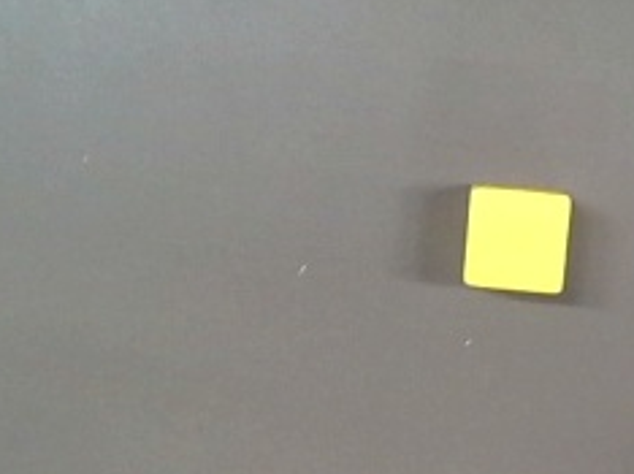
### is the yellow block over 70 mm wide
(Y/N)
N.

